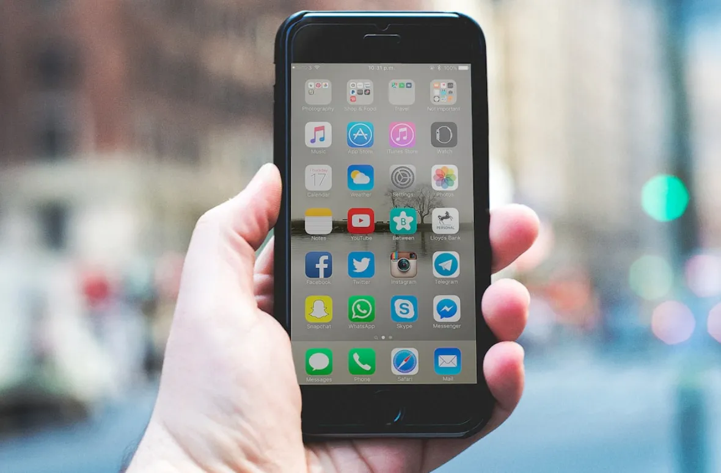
estimated depth of the smartphone located at column 384, row 221	13.5 in
the black phone case located at column 285, row 215 depth from viewpoint	13.5 in
length estimate for the black phone case located at column 285, row 215	6.1 in
breadth of the black phone case located at column 285, row 215	3.2 in
the smartphone located at column 384, row 221 actual length	6.1 in
the smartphone located at column 384, row 221 width across	3.0 in
